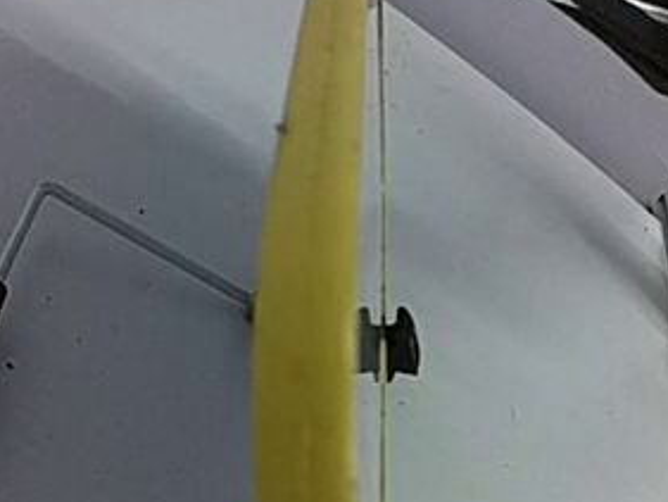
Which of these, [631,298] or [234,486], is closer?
[234,486]

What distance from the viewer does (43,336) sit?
265 millimetres

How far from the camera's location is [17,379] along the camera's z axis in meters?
0.25

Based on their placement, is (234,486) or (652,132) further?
(652,132)

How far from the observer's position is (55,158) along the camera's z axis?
1.072ft

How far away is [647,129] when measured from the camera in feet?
2.31

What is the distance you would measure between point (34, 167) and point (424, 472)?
20.4 cm

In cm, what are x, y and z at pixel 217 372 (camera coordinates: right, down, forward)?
(-4.4, 4.5, 29.8)

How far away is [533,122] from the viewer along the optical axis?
26.40 inches

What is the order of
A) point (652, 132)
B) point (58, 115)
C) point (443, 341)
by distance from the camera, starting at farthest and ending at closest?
point (652, 132)
point (443, 341)
point (58, 115)

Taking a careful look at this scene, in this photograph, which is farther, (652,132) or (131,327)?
(652,132)

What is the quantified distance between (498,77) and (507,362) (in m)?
0.38

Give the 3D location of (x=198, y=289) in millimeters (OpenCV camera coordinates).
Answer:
(-54, 15, 322)

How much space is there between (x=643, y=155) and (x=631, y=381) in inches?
12.56

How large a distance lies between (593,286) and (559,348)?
94 millimetres

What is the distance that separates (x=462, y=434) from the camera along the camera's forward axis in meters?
0.35

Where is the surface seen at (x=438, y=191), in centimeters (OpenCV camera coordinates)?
(6.3, -3.6, 48.9)

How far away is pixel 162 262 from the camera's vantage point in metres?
0.32

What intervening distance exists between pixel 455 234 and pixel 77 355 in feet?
0.84

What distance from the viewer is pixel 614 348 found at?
485mm

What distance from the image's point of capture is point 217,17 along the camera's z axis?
0.49m

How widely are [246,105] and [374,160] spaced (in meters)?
0.08

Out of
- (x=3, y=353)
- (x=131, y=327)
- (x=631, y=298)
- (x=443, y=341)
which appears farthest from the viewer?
(x=631, y=298)
